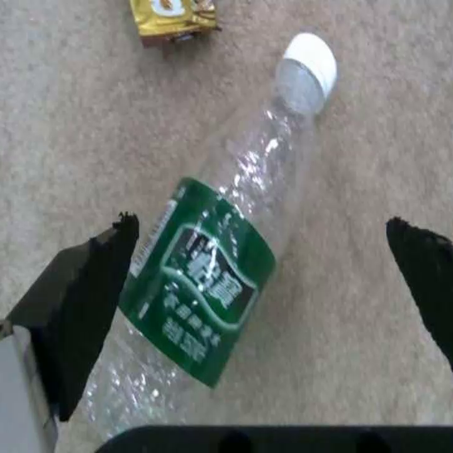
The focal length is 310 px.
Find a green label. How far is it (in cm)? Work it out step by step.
Location: (202, 271)
Opposite edges: (144, 248), (249, 310)
Apparent span = √((249 − 144)² + (310 − 248)²) = 122 px
Physical span ≈ 5.2 cm
Distance from the camera = focal length × physical span ÷ apparent span = 310 × 5.2 ÷ 122 = 13.2 cm
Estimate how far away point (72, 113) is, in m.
0.208
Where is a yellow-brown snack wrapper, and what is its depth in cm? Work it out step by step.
Location: (162, 19)
Opposite edges: (135, 22), (216, 22)
Apparent span = 216 − 135 = 81 px
Physical span ≈ 5.1 cm
Distance from the camera = focal length × physical span ÷ apparent span = 310 × 5.1 ÷ 81 = 19.5 cm
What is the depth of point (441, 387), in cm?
18.2
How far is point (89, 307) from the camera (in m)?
0.087
